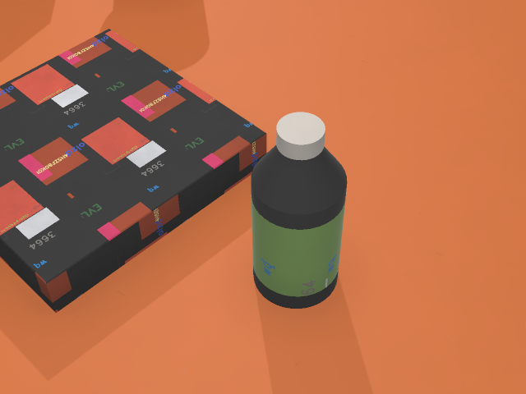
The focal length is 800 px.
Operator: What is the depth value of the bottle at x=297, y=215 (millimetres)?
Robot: 503 mm
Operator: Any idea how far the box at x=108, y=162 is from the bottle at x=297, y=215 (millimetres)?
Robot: 195 mm
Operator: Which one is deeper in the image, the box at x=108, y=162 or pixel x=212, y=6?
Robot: Pixel x=212, y=6
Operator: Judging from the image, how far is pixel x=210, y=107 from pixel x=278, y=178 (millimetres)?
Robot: 191 mm
